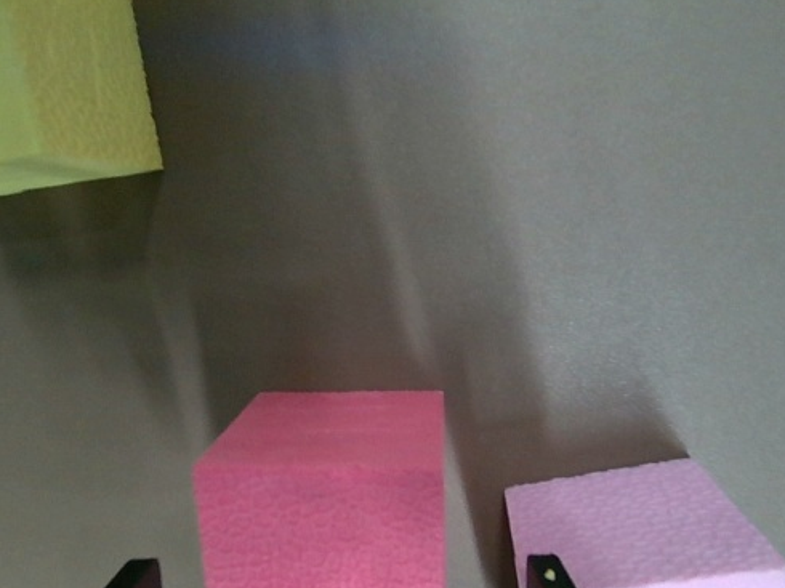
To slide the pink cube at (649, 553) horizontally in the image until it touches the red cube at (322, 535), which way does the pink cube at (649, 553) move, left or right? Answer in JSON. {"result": "left"}
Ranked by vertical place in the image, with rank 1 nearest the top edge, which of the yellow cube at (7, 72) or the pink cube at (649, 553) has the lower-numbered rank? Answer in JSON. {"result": "the yellow cube"}
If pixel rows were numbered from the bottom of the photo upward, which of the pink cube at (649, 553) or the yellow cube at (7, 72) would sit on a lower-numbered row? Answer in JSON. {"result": "the pink cube"}
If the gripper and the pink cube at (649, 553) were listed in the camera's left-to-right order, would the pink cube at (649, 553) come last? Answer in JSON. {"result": "yes"}
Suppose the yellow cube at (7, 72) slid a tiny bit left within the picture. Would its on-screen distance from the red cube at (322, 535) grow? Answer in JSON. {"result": "yes"}
